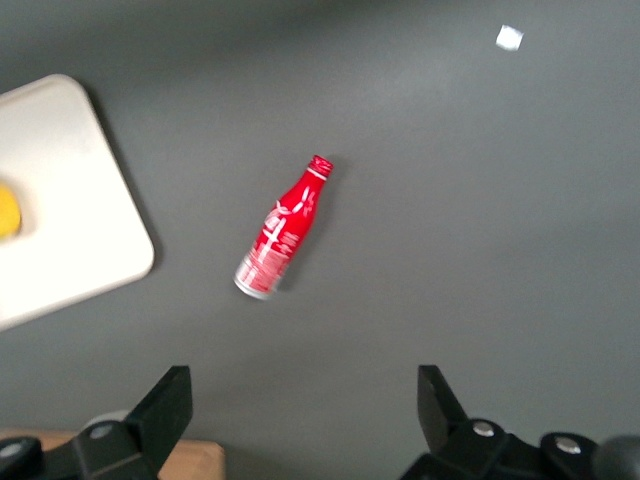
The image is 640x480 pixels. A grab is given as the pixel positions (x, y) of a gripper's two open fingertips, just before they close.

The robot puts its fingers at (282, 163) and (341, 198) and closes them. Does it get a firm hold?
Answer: No

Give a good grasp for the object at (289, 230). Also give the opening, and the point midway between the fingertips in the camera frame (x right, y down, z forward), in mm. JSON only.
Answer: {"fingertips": [[261, 212], [312, 240]], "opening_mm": 71, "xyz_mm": [-46, -17, 474]}

